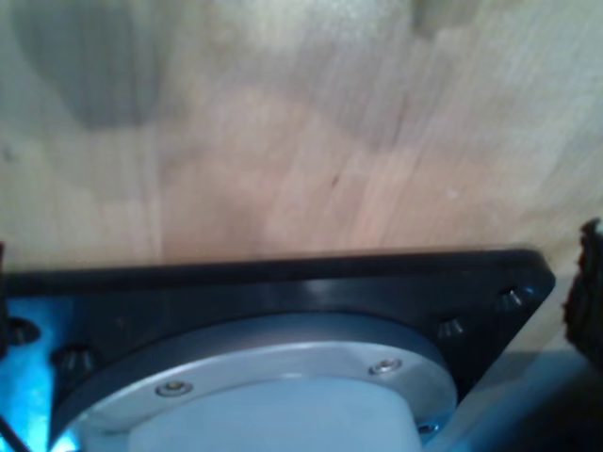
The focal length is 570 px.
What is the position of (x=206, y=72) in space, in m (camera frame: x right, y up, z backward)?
(-0.015, 0.025, -0.093)

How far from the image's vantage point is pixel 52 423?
0.144 meters

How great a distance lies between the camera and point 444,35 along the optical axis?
97 mm

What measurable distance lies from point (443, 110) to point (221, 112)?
0.042 metres

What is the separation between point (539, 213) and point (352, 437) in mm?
70

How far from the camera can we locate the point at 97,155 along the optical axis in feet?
0.332

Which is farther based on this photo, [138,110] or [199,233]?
[199,233]

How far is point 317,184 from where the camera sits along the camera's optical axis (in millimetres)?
117

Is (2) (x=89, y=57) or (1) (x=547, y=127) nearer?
(2) (x=89, y=57)

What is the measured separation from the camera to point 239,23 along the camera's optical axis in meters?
0.088

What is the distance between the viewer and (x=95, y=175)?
4.10 inches

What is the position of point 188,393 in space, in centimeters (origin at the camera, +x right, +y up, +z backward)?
(-2.7, -3.9, -13.9)

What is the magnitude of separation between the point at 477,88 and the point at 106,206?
73mm

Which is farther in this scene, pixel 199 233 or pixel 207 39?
pixel 199 233

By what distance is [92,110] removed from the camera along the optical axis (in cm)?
9.4

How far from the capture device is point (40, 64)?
86mm

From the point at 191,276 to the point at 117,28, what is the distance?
0.059m

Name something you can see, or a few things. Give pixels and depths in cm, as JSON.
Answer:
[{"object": "black mounting plate", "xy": [284, 293], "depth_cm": 13.4}]
